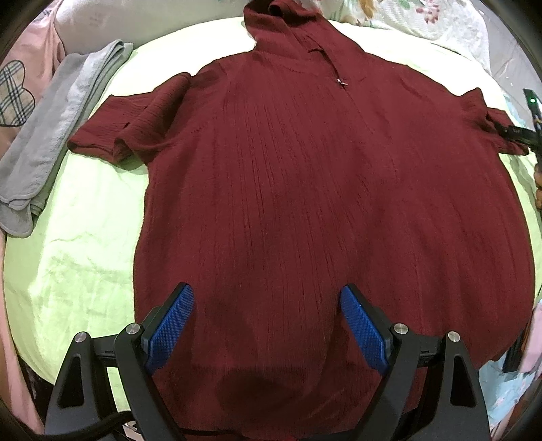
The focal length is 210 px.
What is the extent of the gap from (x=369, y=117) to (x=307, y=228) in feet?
0.508

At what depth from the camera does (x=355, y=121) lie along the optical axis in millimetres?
191

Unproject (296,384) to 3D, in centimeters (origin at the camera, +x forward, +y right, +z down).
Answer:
(10.7, 1.8, 10.7)

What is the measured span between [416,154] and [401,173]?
0.043m

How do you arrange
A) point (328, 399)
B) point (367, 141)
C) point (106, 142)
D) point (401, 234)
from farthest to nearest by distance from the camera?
point (106, 142) → point (367, 141) → point (401, 234) → point (328, 399)

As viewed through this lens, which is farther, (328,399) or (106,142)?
(106,142)

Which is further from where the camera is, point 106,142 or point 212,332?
point 106,142

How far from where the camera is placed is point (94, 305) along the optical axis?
0.140 metres

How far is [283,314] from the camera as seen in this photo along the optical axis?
0.123m

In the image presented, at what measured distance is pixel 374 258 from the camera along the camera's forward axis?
138 mm

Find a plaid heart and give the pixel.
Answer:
(19, 85)

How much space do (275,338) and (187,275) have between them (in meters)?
0.074

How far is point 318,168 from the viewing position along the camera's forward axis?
16.6 cm

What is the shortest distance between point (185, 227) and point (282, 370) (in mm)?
126

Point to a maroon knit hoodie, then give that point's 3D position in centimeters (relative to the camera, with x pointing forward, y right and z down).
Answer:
(304, 187), at (16.0, 2.6, -2.6)

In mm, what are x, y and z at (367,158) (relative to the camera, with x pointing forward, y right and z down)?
(169, 86, -56)

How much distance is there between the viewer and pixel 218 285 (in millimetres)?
134

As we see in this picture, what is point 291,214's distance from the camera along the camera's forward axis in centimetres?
15.1

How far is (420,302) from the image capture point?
0.401ft

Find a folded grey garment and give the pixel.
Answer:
(50, 135)

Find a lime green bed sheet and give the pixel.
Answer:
(85, 237)
